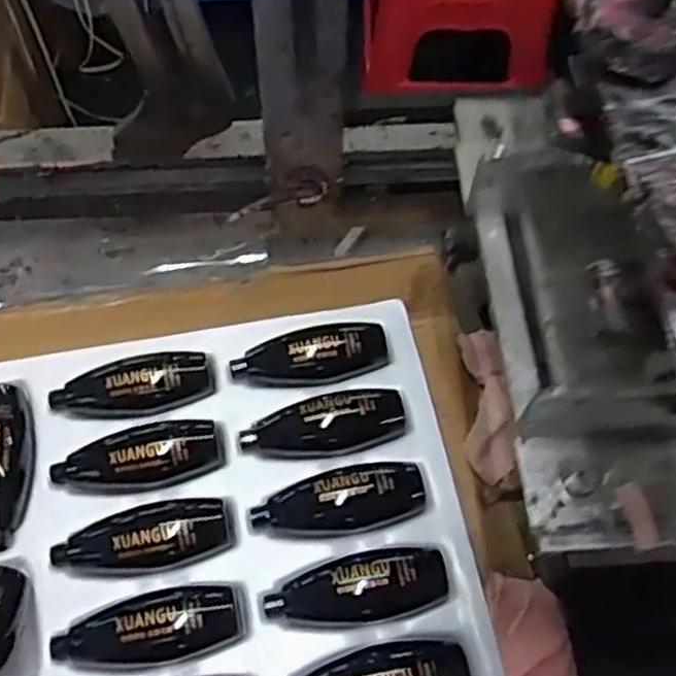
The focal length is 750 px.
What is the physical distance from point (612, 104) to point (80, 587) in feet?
1.23

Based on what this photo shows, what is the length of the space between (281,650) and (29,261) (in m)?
0.35

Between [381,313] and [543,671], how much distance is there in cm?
23.6

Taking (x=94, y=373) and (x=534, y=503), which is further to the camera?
(x=94, y=373)

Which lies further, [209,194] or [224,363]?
[209,194]

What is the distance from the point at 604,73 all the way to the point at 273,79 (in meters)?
0.27

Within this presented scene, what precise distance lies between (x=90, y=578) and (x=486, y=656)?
228 millimetres

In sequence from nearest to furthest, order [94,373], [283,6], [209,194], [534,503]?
1. [534,503]
2. [283,6]
3. [94,373]
4. [209,194]

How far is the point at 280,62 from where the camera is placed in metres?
0.43

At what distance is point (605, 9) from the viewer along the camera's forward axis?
207 millimetres

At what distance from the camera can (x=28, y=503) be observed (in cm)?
45.1

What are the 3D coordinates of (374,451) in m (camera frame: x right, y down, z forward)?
(0.023, 0.072, 0.474)

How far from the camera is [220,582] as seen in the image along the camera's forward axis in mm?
430

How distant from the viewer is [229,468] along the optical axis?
1.521 feet

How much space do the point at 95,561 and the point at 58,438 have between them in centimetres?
8.3

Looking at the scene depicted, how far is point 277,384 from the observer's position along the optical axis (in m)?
0.49

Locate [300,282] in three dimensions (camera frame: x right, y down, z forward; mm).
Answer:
(-28, -41, 556)

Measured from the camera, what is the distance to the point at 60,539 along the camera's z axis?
43.8 centimetres

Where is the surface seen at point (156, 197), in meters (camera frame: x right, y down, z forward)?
(-0.134, -0.103, 0.551)

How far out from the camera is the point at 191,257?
576 mm

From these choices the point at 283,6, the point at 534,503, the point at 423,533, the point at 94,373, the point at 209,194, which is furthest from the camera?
the point at 209,194

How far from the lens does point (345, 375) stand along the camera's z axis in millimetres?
492

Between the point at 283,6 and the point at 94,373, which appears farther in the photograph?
the point at 94,373
